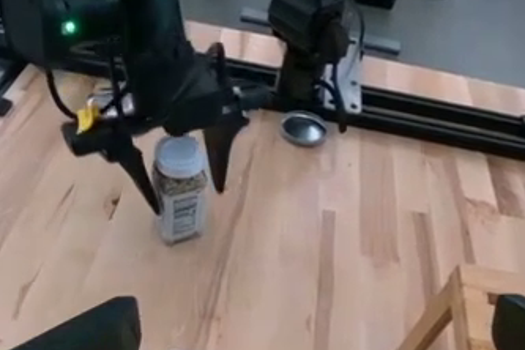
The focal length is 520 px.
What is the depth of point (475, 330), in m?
0.303
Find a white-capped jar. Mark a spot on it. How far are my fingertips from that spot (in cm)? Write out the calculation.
Where the fingertips would meet: pixel (317, 322), depth ≈ 10.9 cm
White-capped jar: pixel (178, 166), depth ≈ 44.9 cm
Forward = object depth − fingertip depth = 44.9 − 10.9 = 34.0 cm
Right of the fingertips ≈ -8.8 cm
Down from the fingertips ≈ -7.9 cm
Straight-line distance = √(forward² + right² + down²) = √(34.0² + (-8.8)² + (-7.9)²) = 36.0 cm
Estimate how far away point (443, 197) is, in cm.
62.6
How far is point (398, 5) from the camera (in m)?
2.523
